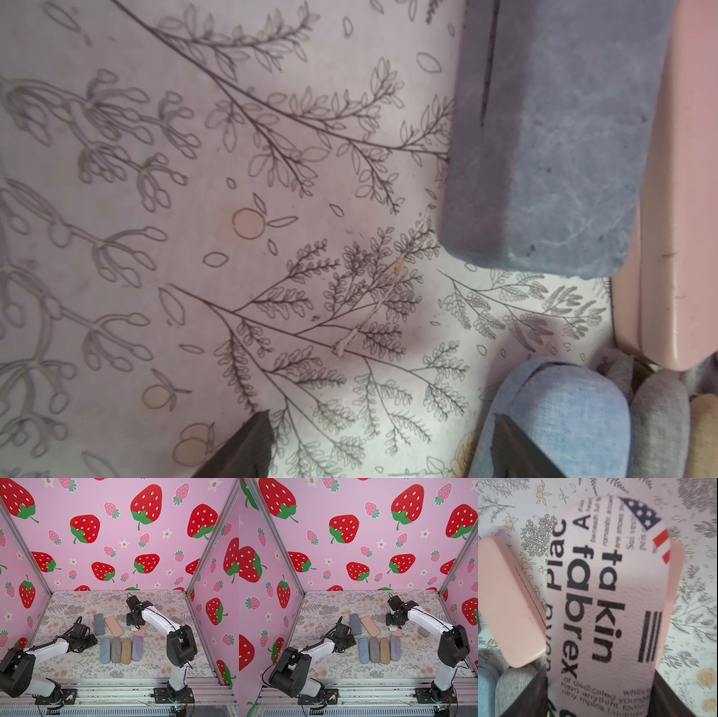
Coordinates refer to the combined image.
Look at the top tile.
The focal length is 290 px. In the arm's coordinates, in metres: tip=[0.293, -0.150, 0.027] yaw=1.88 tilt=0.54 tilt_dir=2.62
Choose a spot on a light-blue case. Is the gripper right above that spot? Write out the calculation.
Light-blue case: at (560, 422)
Where the gripper would land: (370, 393)
Offset right in the image ≈ 0.066 m
Offset up in the image ≈ -0.011 m
Image right, in the arm's axes = (cos(yaw), sin(yaw)) = (cos(1.88), sin(1.88)) = (-0.304, 0.953)
Image up, in the arm's axes = (-sin(yaw), cos(yaw)) = (-0.953, -0.304)
Move = offset right × image right + offset up × image up = 0.066 × (-0.304, 0.953) + (-0.011) × (-0.953, -0.304) = (-0.010, 0.066) m
Goal = tip + move = (0.293, -0.150) + (-0.010, 0.066) = (0.283, -0.084) m
Length of the move = √((-0.010)² + 0.066²) = 0.067 m
Lined up (within 0.02 m)? 0.067 ≥ 0.02, so no
